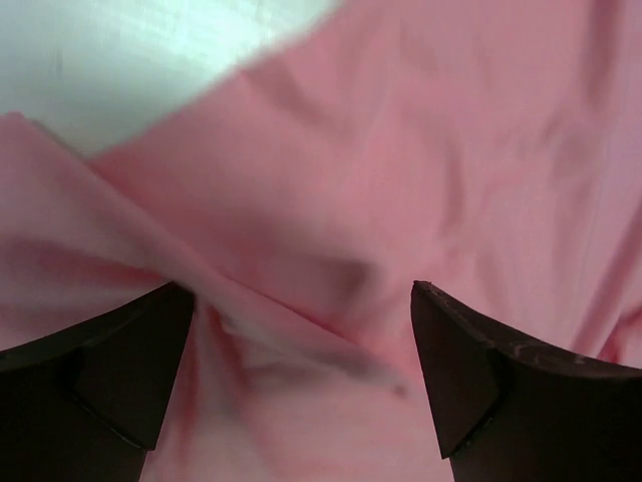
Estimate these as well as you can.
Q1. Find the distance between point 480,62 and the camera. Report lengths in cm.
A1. 16 cm

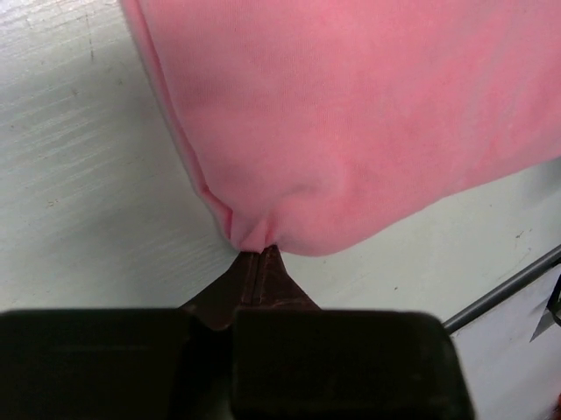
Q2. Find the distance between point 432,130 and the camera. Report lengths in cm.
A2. 15 cm

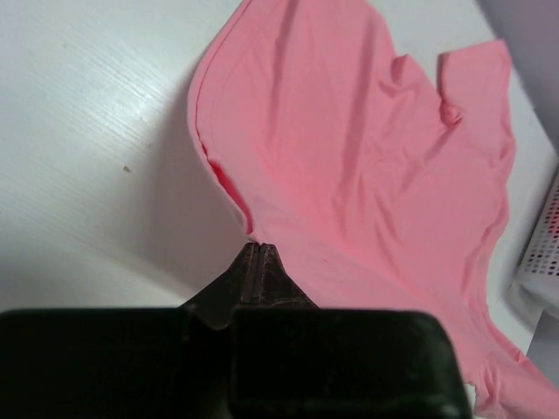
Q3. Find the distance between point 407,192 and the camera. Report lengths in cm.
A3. 47 cm

